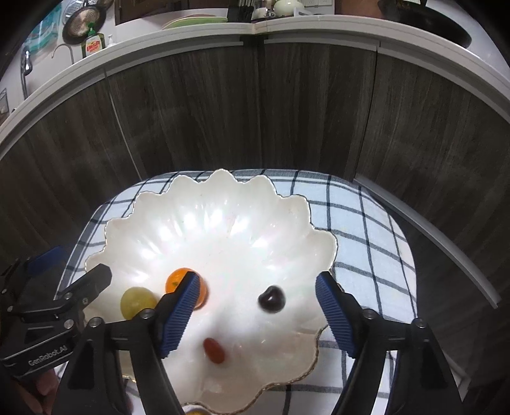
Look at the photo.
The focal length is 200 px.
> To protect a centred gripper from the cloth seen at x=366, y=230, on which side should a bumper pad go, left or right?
right
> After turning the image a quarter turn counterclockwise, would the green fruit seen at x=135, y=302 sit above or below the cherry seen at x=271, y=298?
below
